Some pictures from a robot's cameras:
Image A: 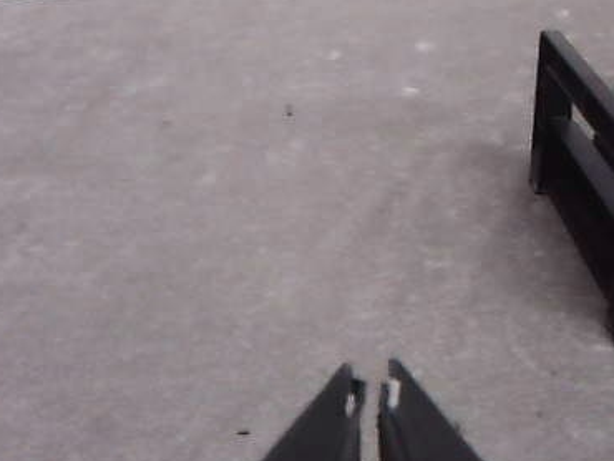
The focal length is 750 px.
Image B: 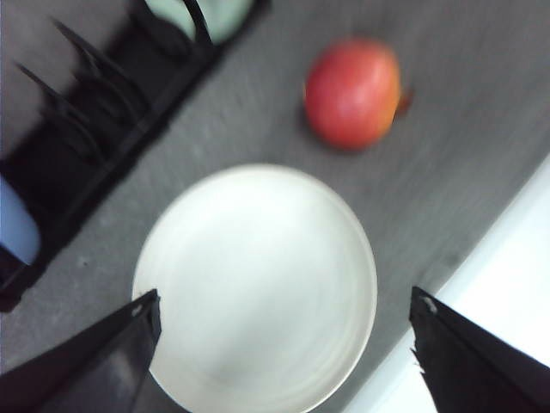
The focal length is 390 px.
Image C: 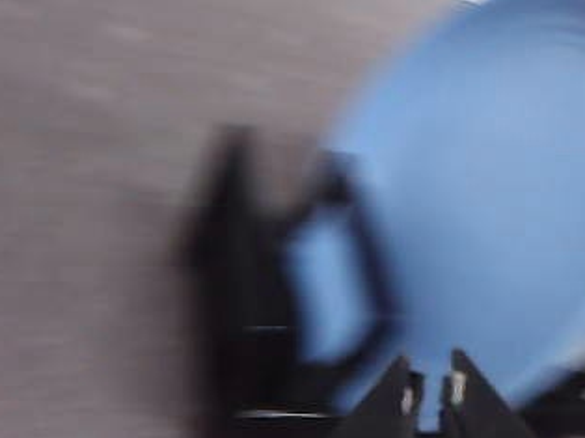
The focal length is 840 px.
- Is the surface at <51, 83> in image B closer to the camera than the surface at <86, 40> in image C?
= Yes.
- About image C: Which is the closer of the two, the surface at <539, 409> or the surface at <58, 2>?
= surface at <539, 409>
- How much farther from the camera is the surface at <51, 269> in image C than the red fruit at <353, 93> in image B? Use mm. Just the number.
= 96
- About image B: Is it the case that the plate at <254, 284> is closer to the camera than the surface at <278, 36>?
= Yes.
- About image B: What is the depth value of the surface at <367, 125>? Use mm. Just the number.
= 305
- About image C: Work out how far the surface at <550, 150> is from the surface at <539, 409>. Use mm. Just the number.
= 118
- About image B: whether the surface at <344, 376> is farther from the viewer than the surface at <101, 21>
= No.
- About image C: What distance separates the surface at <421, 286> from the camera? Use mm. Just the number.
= 385
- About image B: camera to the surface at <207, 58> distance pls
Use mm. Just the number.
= 397
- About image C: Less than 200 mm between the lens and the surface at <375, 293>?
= No.
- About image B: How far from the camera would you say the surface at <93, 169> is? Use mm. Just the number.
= 373
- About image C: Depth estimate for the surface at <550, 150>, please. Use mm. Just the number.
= 373
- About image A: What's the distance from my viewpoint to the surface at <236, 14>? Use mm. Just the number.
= 622
